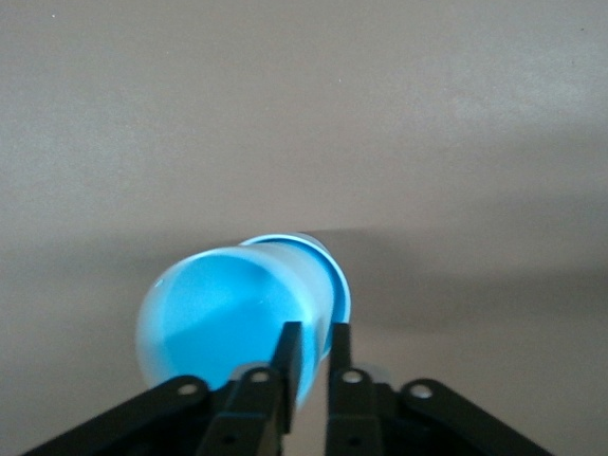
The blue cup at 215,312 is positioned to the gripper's left.
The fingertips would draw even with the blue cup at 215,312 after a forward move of 34 millimeters.
